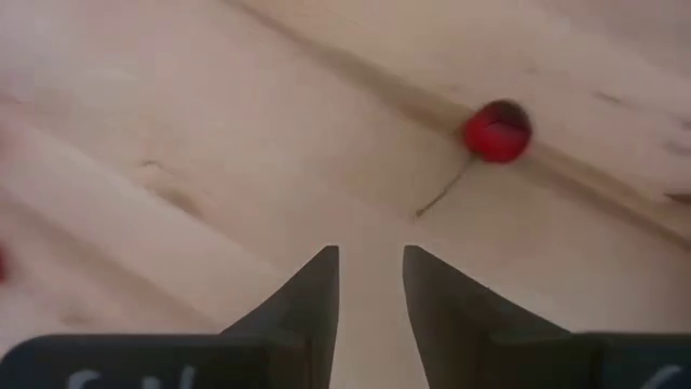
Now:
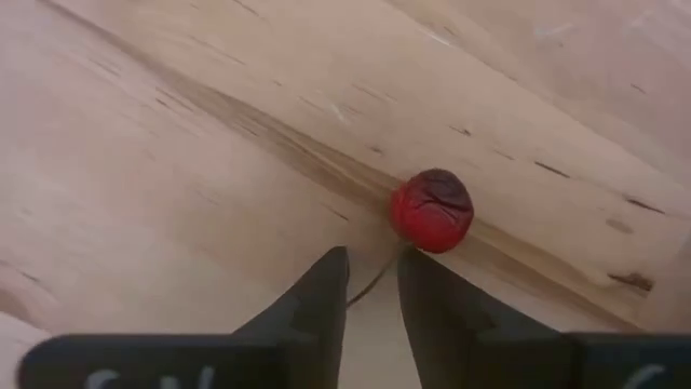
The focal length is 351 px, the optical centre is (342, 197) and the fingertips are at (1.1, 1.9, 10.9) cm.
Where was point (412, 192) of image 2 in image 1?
[481, 118]
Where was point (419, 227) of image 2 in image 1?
[485, 142]
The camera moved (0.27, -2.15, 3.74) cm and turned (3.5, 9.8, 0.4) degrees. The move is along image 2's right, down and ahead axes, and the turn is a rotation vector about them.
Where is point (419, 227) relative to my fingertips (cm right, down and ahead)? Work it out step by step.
Same point in image 1: (485, 142)
Lens distortion: small
Without the rotation = (485, 142) rotated by (-3.5, -9.8, -0.4) degrees = (418, 165)
Parallax in y = 165 − 227 = -62 px
Pixels from centre = 165 − 197 = -32 px
Depth = (focal length × move down − pixels from centre × move ahead) ÷ parallax = (351 × (-2.15) − (-32) × 3.74) ÷ (-62) = (-754.65 − (-119.68)) ÷ (-62) = -634.97 ÷ (-62) = 10.2 cm
Right of the camera = (x − centre x) × depth ÷ focal length = (419 − 342) × 10.2 ÷ 351 = 2.2 cm
Down from the camera = (y − centre y) × depth ÷ focal length = (227 − 197) × 10.2 ÷ 351 = 0.9 cm
Offset = (right, down, depth) − fingertips = (2.2, 0.9, 10.2) − (1.1, 1.9, 10.9) = (1.1, -1.0, -0.7) cm
Between the fingers? maybe
